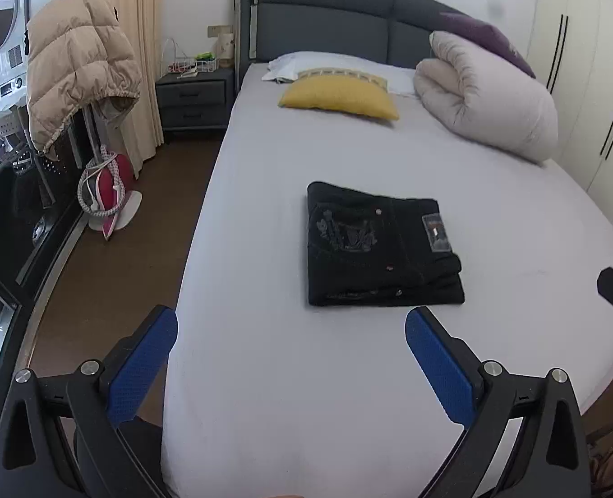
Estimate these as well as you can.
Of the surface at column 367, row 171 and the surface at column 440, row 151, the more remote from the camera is the surface at column 440, row 151.
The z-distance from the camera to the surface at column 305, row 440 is 9.9 in.
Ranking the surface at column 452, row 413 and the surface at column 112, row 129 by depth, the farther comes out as the surface at column 112, row 129.
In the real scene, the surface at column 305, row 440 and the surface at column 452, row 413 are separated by 9.5 in, point to point.
